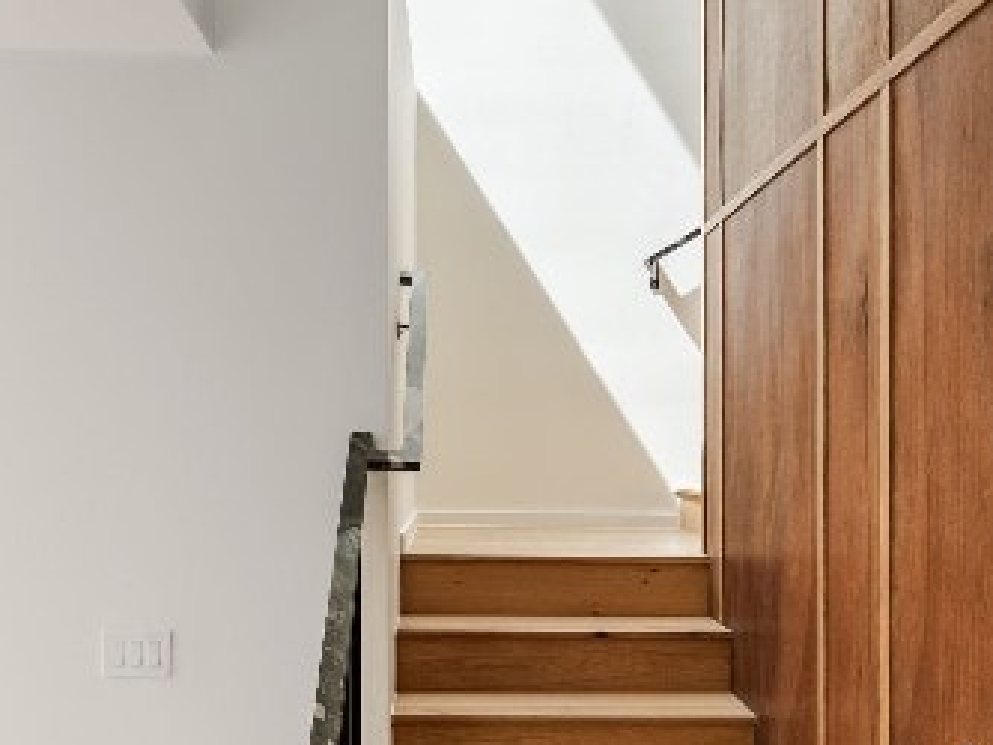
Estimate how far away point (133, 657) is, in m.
3.807
